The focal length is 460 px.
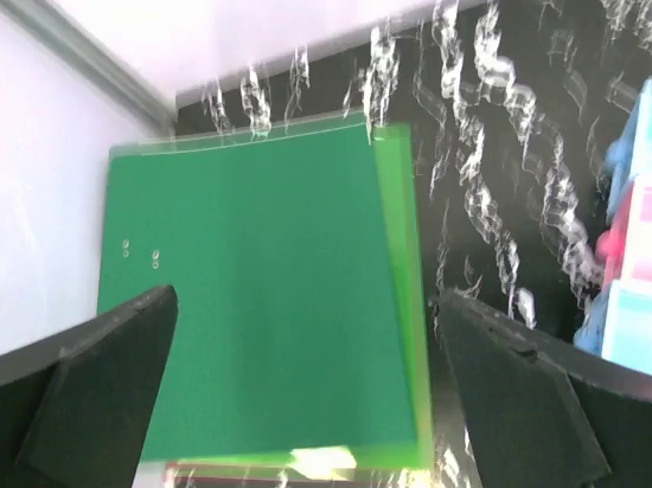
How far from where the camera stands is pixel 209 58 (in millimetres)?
539

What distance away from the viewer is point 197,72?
561mm

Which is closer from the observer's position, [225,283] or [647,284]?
[647,284]

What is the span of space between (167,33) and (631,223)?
47.3 cm

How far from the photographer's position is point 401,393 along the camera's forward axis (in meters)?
0.383

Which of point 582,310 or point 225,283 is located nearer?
point 582,310

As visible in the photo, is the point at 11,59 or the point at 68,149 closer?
the point at 11,59

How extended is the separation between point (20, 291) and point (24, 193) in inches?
3.37

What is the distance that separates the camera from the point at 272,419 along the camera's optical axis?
15.29 inches

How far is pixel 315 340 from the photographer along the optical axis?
405mm

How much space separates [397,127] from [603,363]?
403 millimetres

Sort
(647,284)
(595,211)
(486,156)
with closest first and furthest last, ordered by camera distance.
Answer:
(647,284)
(595,211)
(486,156)

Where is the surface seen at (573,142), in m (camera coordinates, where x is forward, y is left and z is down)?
(0.408, -0.217, -0.089)

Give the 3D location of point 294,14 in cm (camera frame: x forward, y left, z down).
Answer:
(49.6, 3.4, -25.0)

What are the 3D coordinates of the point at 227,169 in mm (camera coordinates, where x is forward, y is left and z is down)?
(469, 101, -76)

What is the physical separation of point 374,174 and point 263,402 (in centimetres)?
23.3

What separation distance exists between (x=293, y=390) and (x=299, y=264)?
0.111 metres

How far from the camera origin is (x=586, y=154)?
401mm

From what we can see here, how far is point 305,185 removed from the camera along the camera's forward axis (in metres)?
0.456

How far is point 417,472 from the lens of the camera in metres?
0.371

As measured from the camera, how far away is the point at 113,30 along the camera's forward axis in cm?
47.9

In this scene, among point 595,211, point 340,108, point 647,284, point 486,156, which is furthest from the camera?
point 340,108

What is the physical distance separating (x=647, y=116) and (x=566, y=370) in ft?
1.069
